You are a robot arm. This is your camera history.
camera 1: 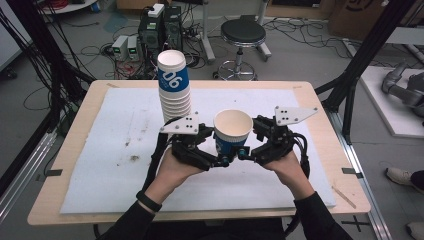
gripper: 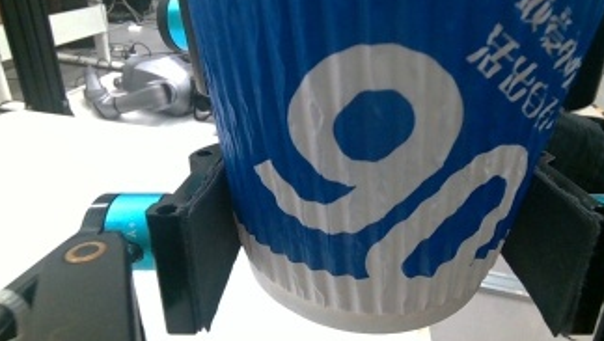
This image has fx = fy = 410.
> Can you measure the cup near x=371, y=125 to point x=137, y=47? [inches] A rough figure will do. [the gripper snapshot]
approx. 126 inches
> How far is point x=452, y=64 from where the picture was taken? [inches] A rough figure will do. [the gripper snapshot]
approx. 2 inches
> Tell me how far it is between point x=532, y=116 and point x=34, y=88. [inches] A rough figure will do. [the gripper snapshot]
approx. 56 inches
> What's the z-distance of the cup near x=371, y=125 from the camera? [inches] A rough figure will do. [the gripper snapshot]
approx. 2 inches
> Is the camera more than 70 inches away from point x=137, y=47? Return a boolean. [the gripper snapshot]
true
